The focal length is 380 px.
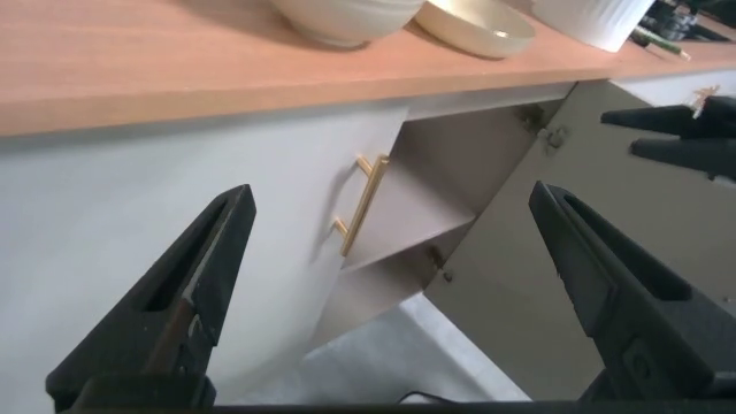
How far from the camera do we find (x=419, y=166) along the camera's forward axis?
0.825 m

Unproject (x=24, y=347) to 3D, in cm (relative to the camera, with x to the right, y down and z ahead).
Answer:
(-23.0, 9.2, 24.9)

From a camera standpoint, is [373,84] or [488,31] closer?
[373,84]

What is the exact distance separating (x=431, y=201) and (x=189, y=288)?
2.298ft

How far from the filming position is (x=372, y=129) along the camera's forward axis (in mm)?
310

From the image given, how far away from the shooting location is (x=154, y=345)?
6.9cm

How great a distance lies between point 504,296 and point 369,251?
34.1 cm

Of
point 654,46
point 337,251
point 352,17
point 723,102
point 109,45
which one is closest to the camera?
point 109,45

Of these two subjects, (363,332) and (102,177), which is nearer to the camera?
(102,177)

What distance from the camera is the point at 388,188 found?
29.50 inches

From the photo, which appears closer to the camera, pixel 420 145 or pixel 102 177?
pixel 102 177

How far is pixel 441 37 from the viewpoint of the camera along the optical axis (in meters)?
0.355

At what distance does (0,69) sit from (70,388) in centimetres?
15.2

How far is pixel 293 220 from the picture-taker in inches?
13.48

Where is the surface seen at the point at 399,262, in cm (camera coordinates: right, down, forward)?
(8.3, 13.3, 97.4)

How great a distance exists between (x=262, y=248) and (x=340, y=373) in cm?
61.3

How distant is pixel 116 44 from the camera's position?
184 mm

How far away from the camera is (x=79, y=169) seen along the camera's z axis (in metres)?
0.177

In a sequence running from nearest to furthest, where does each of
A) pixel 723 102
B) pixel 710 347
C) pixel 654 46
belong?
pixel 710 347 → pixel 723 102 → pixel 654 46

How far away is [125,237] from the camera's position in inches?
9.03

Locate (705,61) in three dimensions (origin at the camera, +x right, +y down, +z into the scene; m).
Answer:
(0.710, -0.315, 0.779)

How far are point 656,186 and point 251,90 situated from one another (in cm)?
57.8

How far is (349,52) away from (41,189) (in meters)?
0.198
